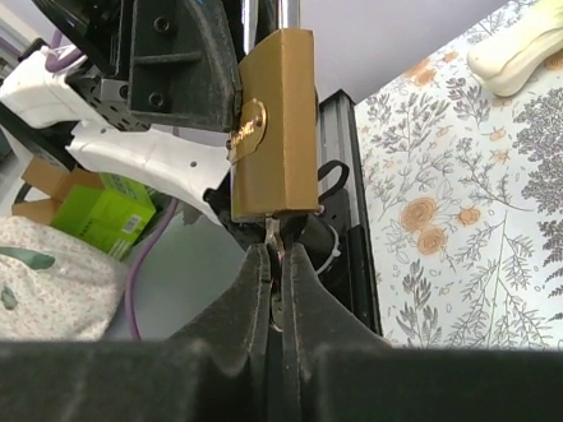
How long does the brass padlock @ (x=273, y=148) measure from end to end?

about 4.5 cm

